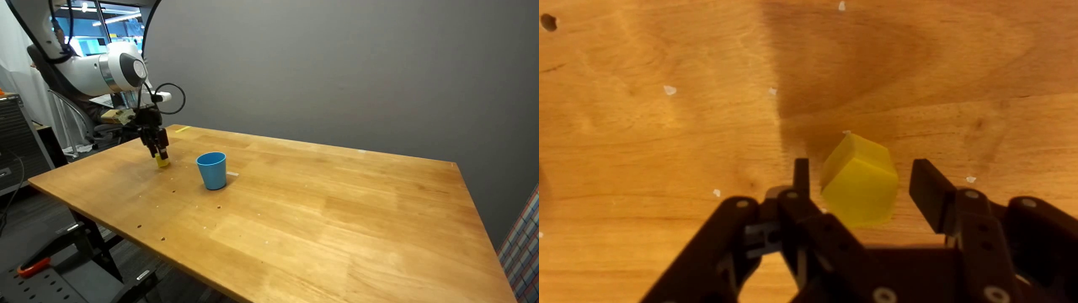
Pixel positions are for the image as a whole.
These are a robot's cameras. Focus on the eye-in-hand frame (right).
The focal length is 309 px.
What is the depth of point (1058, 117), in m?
0.168
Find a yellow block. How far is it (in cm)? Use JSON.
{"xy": [863, 190], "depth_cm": 14.8}
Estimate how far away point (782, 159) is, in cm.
19.4
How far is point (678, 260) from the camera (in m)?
0.086
